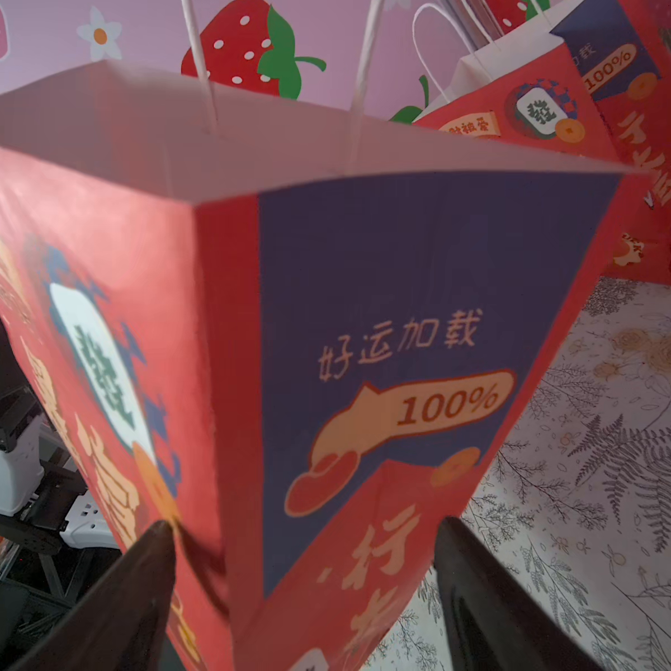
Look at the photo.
Check the wrist cam and decide if the hand goes up or down to aim at the bag at pixel (x=530, y=105). Answer: up
The bag at pixel (x=530, y=105) sideways from the fingers: how far (cm)? Positive means right. Answer: 21.1
how far ahead of the gripper tips is the bag at pixel (x=530, y=105) along its axis
Answer in cm. Answer: 34.3
